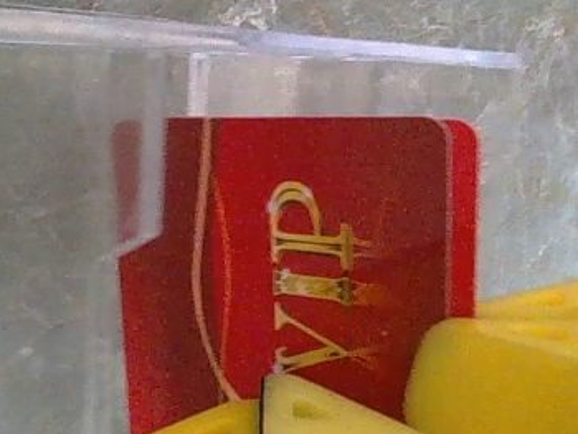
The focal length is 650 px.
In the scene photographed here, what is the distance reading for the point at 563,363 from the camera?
68mm

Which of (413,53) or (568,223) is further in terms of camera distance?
(568,223)

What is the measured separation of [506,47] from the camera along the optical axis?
25.1cm

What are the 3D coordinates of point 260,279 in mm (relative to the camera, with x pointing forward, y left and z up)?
(97, 4, -9)

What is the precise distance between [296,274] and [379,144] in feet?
0.074

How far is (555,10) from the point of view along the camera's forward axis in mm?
280

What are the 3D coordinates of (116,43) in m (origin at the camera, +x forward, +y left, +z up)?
(0.122, 0.033, 0.033)

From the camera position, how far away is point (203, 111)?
0.466 ft

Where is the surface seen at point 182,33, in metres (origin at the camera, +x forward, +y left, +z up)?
(0.133, 0.022, 0.038)

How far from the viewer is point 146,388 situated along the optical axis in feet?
0.364

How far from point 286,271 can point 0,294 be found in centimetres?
5.7

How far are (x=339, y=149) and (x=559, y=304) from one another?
0.116 feet

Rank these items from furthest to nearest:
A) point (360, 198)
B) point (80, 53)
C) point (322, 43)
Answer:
point (322, 43) > point (80, 53) > point (360, 198)

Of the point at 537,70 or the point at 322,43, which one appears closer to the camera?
the point at 322,43

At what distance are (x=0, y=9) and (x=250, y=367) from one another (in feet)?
0.233

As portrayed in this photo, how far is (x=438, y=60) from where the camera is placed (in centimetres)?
21.4

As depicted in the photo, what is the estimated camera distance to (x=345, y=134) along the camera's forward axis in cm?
8.7

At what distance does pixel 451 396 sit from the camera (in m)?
0.079

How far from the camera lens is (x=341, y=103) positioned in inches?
7.07

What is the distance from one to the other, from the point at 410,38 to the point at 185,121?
0.120 m

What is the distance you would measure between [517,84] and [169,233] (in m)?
0.205

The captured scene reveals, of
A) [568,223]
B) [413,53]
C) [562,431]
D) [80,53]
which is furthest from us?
[568,223]

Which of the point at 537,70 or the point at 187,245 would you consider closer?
the point at 187,245
